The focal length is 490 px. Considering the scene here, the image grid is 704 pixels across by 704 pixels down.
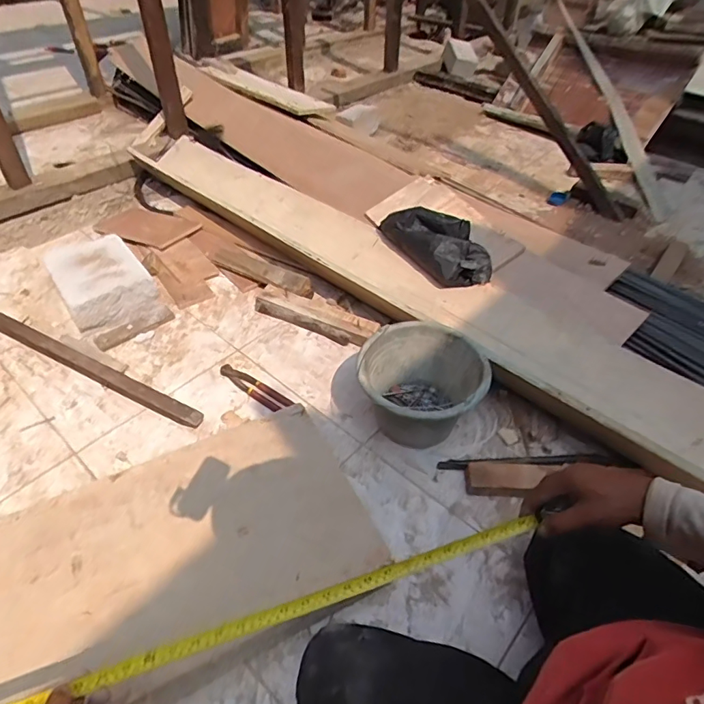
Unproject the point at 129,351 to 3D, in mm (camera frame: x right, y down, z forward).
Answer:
(-524, -1, 1154)

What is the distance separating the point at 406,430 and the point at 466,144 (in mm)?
1614

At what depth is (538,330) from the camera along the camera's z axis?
109.7 cm

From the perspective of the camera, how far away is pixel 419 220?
1255 millimetres

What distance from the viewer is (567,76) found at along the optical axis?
218.2 centimetres

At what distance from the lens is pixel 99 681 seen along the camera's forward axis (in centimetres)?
52.6

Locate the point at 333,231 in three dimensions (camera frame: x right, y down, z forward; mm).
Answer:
(-53, -338, 1379)

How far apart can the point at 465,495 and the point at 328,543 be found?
0.922 feet

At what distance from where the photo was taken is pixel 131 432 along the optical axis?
39.58 inches

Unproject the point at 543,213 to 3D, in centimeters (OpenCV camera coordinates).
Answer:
(64.3, -46.7, 164.9)

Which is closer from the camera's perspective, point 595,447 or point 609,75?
point 595,447

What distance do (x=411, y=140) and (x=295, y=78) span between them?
58.0 centimetres

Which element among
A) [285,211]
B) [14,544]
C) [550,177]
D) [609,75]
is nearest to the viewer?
[14,544]

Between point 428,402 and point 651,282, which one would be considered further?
point 651,282

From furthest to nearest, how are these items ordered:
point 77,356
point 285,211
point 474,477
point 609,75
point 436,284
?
point 609,75
point 285,211
point 436,284
point 77,356
point 474,477

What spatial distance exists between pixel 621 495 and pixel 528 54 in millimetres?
2546

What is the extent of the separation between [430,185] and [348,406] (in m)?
0.708

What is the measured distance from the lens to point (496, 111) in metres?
2.380

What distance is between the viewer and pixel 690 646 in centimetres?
37.0

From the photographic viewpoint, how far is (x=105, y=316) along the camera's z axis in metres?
1.187

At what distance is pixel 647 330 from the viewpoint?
1063mm

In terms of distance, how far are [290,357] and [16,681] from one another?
0.727m

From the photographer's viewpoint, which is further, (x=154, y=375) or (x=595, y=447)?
(x=154, y=375)
